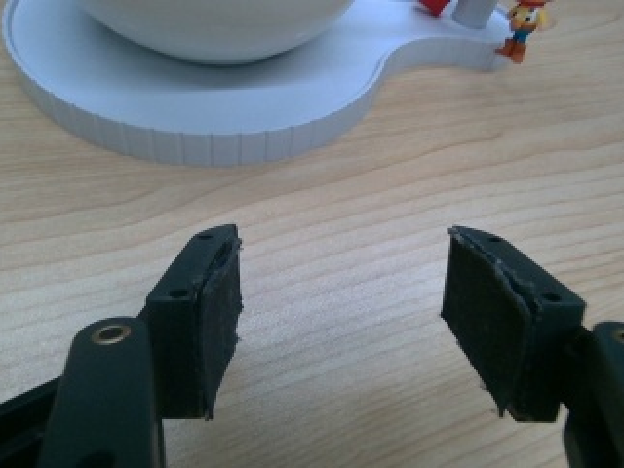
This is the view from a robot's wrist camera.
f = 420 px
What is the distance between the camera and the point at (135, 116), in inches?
About 5.9 inches.
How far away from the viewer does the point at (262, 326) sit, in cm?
About 12.5 centimeters.
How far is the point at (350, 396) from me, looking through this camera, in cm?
About 11.7 centimeters.
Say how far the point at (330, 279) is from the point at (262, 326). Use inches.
About 1.1 inches.
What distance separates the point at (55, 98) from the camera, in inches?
About 5.9 inches.
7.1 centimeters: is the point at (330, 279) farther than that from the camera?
Yes.
